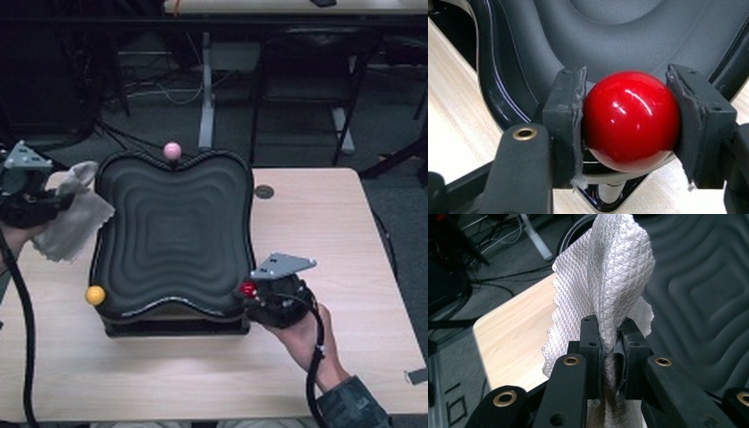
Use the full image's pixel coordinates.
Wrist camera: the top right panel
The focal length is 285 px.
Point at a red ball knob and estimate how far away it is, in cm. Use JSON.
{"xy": [631, 119], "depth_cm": 8.1}
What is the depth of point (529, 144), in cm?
6.6
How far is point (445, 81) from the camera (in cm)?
25.6
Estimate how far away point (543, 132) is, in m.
0.07
